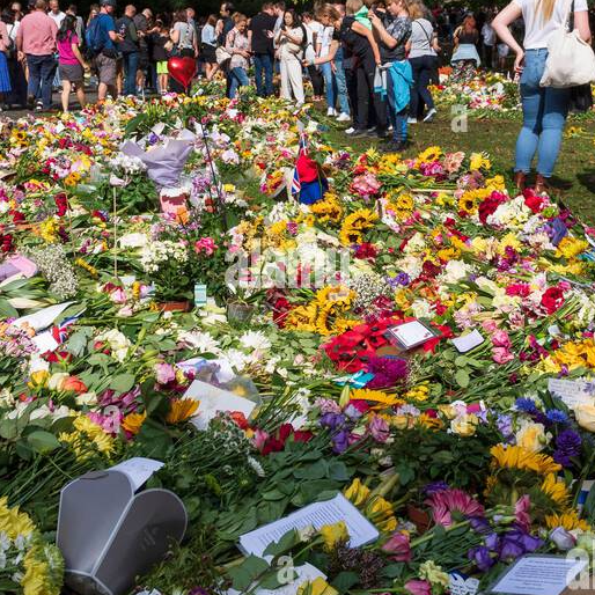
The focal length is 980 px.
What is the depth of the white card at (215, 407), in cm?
336.9
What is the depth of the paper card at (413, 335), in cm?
408.0
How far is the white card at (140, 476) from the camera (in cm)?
275.4
